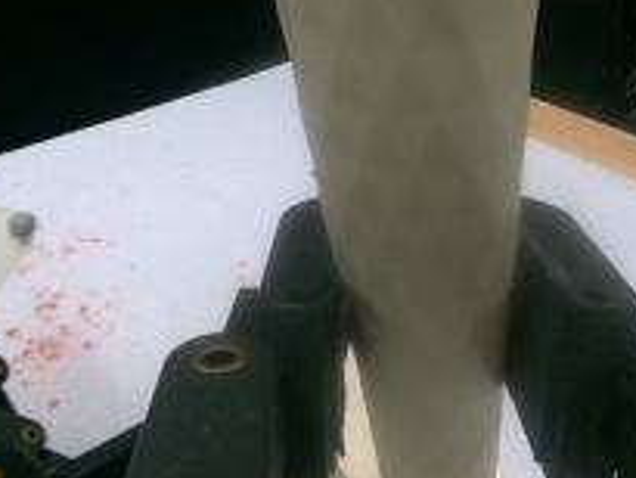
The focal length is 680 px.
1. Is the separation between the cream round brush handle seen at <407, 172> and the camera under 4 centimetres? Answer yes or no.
No
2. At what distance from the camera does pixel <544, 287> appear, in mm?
78 millimetres
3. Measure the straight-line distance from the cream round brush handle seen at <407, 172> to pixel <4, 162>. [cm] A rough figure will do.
42 centimetres
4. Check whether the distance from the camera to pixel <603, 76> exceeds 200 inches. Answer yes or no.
No
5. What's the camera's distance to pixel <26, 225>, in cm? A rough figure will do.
16 centimetres
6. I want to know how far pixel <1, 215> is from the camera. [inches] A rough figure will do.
6 inches
